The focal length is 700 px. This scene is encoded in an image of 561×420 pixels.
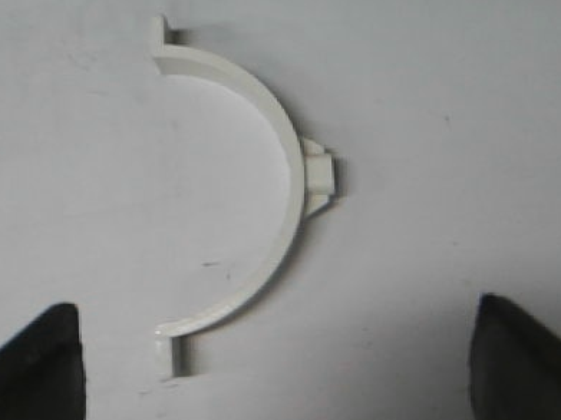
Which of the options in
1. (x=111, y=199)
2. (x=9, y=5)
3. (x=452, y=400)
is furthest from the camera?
(x=9, y=5)

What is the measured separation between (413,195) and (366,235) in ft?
0.087

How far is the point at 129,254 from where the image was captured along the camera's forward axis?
29.7cm

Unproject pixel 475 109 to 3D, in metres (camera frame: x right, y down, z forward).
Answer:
(0.084, -0.043, 0.303)

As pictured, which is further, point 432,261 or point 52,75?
point 52,75

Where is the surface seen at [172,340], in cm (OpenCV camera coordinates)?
(-4.3, 5.1, 28.4)

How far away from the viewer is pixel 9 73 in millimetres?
316

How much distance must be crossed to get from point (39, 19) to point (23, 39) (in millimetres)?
12

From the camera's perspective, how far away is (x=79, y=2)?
321 mm

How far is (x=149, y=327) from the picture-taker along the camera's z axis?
291 millimetres

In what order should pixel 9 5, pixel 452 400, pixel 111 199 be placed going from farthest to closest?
pixel 9 5 → pixel 111 199 → pixel 452 400

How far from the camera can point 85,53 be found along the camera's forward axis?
1.036 feet

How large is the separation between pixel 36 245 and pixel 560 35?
0.800 ft

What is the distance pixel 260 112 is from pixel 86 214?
0.282 ft

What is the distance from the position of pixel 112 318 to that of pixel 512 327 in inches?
8.55

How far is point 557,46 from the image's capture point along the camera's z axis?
1.009 feet

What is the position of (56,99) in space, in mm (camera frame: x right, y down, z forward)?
(-100, -49, 312)

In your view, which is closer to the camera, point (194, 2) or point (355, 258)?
point (355, 258)

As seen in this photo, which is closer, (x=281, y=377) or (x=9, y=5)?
(x=281, y=377)

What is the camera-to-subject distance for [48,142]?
1.011ft

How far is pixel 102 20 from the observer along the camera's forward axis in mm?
319

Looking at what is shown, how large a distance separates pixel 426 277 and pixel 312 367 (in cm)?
5.9

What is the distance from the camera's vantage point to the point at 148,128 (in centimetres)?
30.8
